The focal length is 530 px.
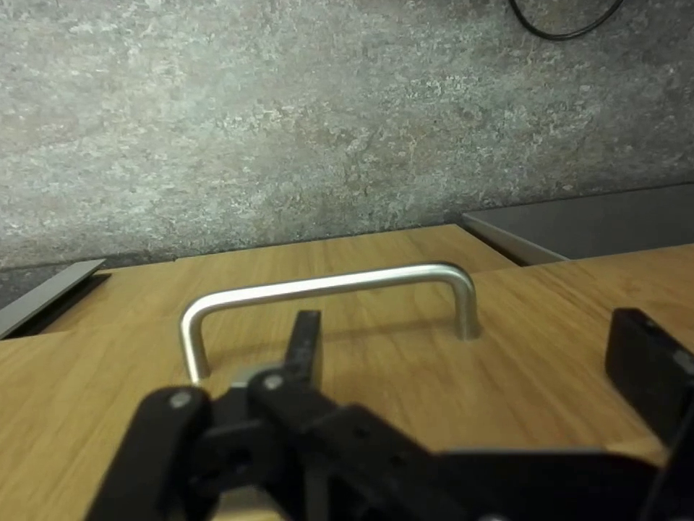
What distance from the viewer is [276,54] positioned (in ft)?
2.81

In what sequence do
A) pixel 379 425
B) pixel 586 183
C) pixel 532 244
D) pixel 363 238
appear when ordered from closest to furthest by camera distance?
pixel 379 425 < pixel 532 244 < pixel 363 238 < pixel 586 183

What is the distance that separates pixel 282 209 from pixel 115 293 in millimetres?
324

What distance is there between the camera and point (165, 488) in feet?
0.28

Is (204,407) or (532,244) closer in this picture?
(204,407)

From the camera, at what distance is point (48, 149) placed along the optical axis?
0.86 m

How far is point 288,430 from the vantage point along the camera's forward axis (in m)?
0.10

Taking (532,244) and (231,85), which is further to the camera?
(231,85)

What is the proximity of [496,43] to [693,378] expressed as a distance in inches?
33.91

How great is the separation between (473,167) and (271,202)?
0.36 metres

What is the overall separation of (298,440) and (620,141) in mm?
998

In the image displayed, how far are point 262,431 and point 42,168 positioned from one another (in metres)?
0.91

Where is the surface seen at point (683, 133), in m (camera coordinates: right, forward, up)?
(0.600, 0.934, 0.226)

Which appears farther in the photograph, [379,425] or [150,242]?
[150,242]

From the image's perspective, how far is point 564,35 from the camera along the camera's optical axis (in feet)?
2.87

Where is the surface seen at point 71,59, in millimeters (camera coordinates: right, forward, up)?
(-426, 833, 311)

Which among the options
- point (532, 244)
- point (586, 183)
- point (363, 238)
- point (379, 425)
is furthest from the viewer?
point (586, 183)

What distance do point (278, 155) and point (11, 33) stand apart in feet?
1.43

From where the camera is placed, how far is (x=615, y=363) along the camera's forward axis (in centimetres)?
15.3

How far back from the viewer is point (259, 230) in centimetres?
92.2

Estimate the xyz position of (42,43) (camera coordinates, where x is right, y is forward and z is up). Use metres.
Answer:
(-0.467, 0.826, 0.332)

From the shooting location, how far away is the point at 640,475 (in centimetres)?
8.8

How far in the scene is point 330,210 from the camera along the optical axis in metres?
0.93
